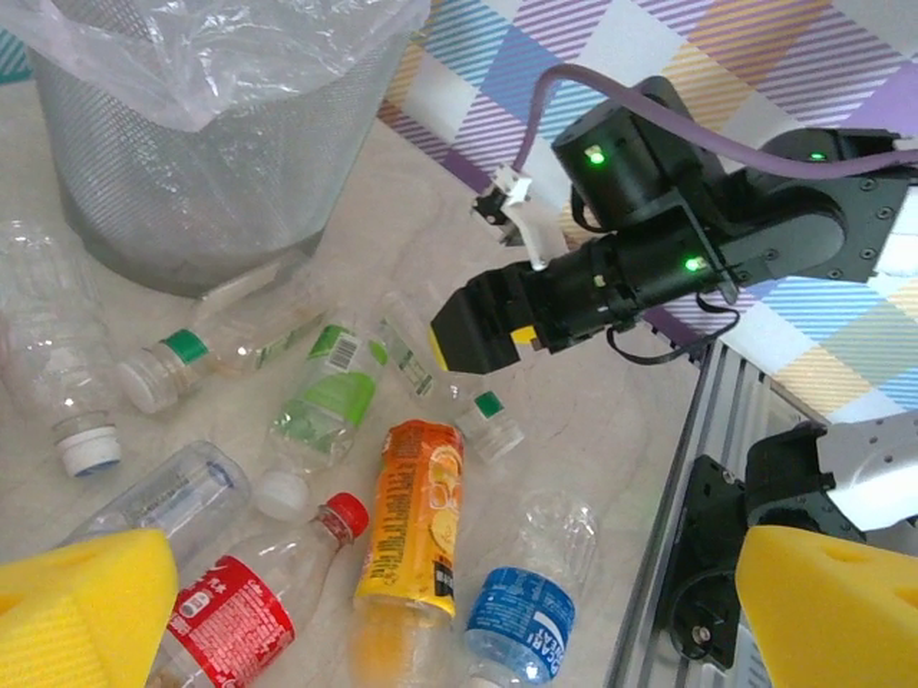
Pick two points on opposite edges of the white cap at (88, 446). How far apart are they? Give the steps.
True size ≈ 2.4 cm
Edges: (83, 432), (98, 469)
Apparent size = √((98 - 83)² + (469 - 432)²) = 40 px
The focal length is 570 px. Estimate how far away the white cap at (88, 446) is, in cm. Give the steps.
Distance = focal length · true size / apparent size = 570 · 2.4 / 40 = 34.2 cm
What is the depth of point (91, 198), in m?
0.388
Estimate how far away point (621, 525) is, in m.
0.495
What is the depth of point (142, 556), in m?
0.084
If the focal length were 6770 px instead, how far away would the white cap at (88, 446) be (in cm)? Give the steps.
Distance = focal length · true size / apparent size = 6770 · 2.4 / 40 = 406.2 cm
